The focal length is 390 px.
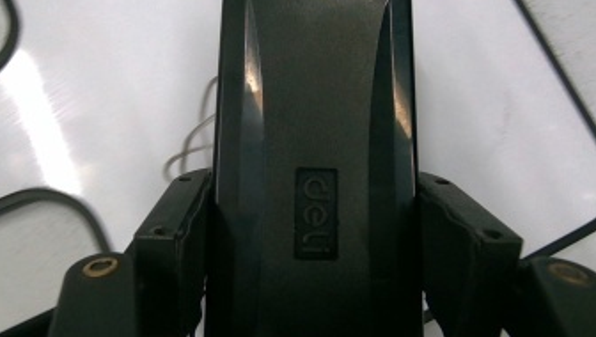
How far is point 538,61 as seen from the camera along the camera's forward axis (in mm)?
140

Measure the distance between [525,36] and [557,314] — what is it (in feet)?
0.384

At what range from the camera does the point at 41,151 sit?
0.361ft

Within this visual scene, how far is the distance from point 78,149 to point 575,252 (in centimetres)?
16.2

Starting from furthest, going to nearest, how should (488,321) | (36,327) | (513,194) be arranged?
(513,194) > (36,327) > (488,321)

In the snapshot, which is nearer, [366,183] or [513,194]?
[366,183]

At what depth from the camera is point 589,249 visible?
135 millimetres

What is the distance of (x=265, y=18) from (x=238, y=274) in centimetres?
5.5

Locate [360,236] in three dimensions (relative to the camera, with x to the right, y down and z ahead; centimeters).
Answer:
(1.2, 1.4, 7.8)

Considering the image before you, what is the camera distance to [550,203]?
5.15 inches

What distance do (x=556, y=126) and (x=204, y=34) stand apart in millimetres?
121

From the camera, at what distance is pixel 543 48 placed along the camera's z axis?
141mm

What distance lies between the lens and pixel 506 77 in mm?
137

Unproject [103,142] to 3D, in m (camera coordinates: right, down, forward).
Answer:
(-0.059, -0.008, 0.113)

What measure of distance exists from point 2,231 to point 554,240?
17.0 cm

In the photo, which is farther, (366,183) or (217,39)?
(217,39)

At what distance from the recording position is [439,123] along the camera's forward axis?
0.130m

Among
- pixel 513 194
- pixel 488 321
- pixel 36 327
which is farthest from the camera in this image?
pixel 513 194

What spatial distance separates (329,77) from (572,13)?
0.122 meters

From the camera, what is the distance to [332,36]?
0.278ft

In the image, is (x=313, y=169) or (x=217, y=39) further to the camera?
(x=217, y=39)

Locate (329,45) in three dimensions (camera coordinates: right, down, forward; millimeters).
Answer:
(7, -27, 84)

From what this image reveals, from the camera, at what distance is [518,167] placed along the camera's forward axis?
13.1 cm
